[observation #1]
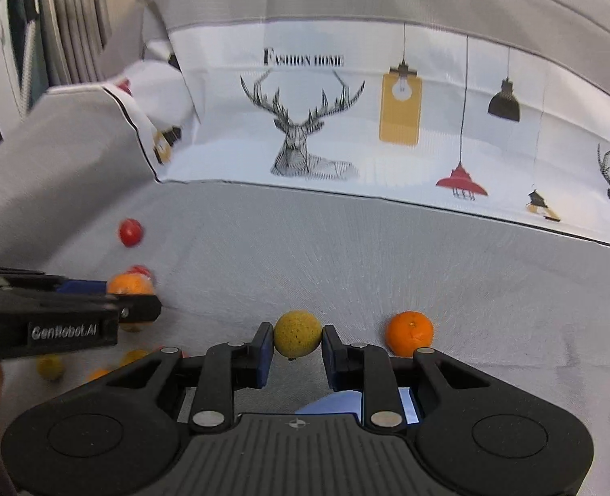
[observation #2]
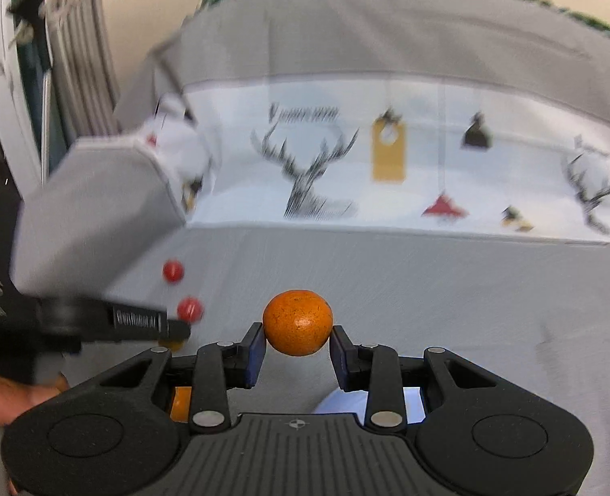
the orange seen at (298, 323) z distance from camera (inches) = 5.1
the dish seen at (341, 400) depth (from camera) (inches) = 9.3
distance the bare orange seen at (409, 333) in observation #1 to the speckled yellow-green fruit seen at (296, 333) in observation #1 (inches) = 4.7
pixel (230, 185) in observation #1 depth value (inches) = 15.8
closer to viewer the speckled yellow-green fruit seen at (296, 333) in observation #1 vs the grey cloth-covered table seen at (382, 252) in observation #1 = speckled yellow-green fruit
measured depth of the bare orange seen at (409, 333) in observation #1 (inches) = 8.4
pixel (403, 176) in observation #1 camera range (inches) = 15.9
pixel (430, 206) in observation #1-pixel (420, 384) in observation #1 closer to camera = pixel (420, 384) in observation #1
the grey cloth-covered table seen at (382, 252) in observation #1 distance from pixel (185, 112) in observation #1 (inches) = 15.2
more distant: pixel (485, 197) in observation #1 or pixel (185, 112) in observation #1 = pixel (185, 112) in observation #1
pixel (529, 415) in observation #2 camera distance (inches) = 1.9
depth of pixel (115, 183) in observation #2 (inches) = 14.3
